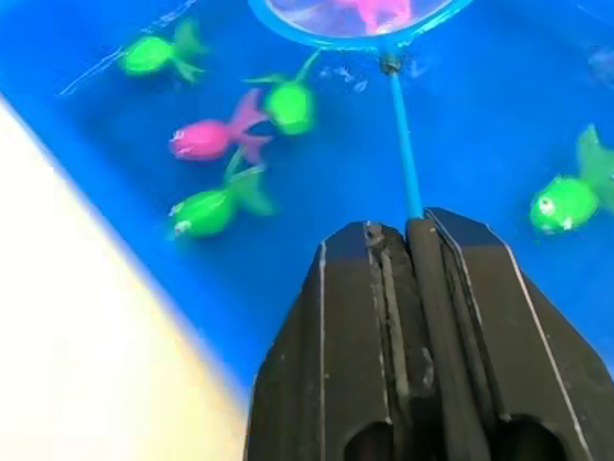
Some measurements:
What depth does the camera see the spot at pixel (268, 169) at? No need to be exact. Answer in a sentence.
Seen from the camera, the spot at pixel (268, 169) lies at a depth of 9 inches.
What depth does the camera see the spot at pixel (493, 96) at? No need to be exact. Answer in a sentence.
Seen from the camera, the spot at pixel (493, 96) lies at a depth of 9 inches.
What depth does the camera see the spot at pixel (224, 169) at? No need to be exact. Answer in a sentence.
Seen from the camera, the spot at pixel (224, 169) lies at a depth of 9 inches.
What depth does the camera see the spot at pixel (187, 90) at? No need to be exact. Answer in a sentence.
Seen from the camera, the spot at pixel (187, 90) lies at a depth of 10 inches.
